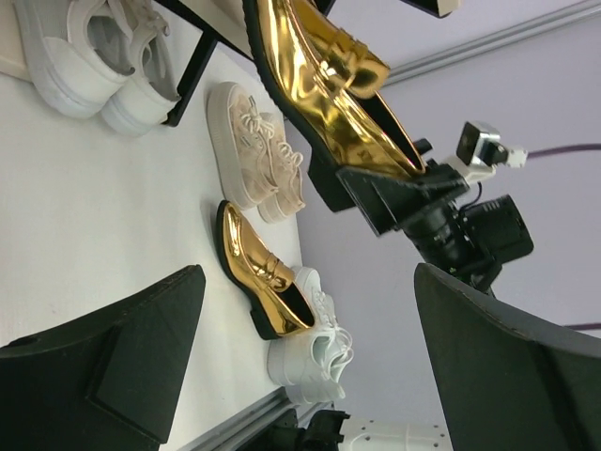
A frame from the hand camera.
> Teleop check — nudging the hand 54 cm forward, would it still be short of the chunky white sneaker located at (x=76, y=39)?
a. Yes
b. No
b.
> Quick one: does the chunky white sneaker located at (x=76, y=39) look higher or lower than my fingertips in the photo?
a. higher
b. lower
a.
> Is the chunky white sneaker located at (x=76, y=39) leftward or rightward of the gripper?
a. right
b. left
b.
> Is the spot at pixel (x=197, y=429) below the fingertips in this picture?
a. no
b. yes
b.
